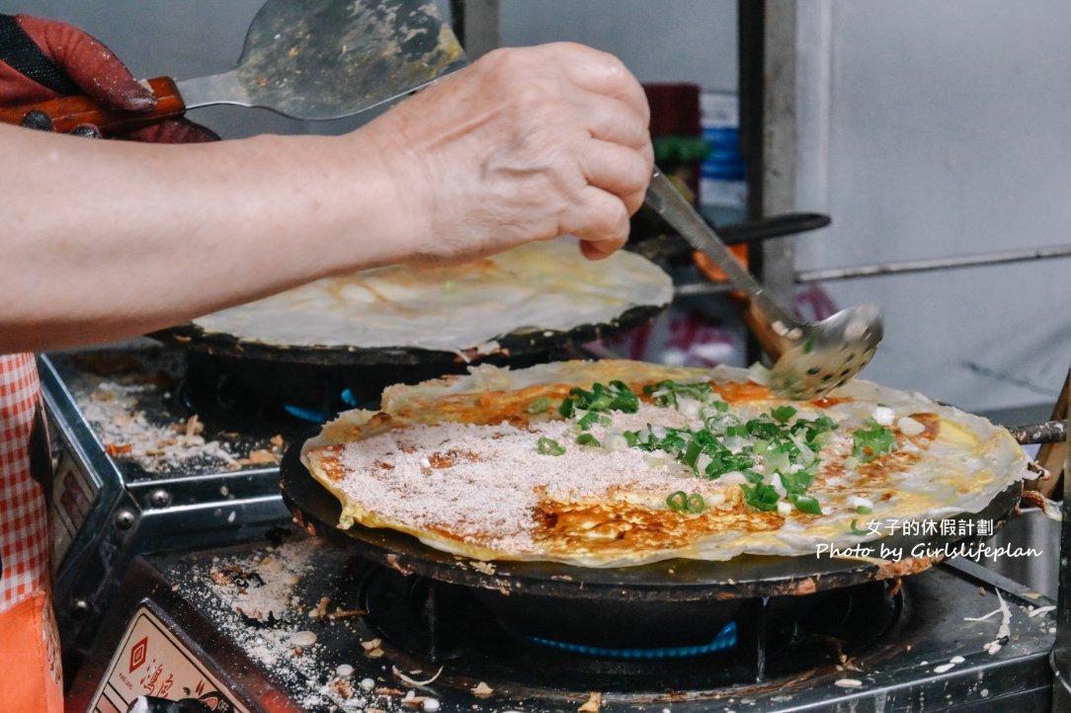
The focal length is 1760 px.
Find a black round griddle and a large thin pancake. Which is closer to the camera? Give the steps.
Black round griddle: at (613, 582), depth ≈ 69.9 cm
Large thin pancake: at (623, 495), depth ≈ 78.9 cm
Depths: 69.9 < 78.9
Closer to the camera: black round griddle
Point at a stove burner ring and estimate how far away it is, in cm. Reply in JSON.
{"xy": [611, 645], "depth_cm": 77.1}
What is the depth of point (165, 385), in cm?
111.9
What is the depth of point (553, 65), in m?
0.712
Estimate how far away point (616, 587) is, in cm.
69.8
